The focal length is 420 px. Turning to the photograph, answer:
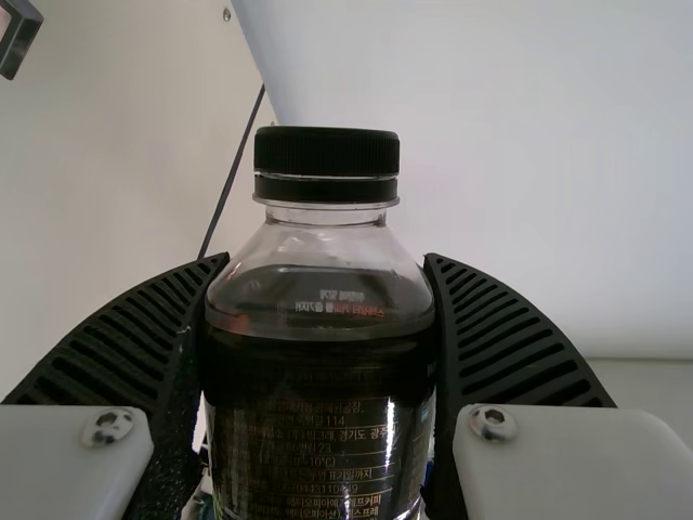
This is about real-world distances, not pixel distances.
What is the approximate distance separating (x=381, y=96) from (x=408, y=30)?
0.123 meters

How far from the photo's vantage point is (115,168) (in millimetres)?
402

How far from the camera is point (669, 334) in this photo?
106.0cm

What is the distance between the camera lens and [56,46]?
30.7 centimetres

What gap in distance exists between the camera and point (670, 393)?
1103 millimetres

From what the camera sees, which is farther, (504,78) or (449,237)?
(449,237)

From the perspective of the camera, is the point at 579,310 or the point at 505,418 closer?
the point at 505,418

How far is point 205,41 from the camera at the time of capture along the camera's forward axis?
0.479 m

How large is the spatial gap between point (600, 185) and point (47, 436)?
785 millimetres

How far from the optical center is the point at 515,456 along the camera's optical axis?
0.202 ft

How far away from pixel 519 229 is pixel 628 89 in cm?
34.8

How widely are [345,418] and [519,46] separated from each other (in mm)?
543

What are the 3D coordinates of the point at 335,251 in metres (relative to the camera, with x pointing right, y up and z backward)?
(-0.003, 0.000, -0.100)

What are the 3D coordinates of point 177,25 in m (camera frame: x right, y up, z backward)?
(-0.173, 0.232, -0.425)

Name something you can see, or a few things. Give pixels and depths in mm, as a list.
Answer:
- bottle (319,401): 87 mm

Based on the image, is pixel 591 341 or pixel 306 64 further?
pixel 591 341

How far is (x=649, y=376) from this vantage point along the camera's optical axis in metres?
1.152

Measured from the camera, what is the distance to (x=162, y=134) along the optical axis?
0.457 metres
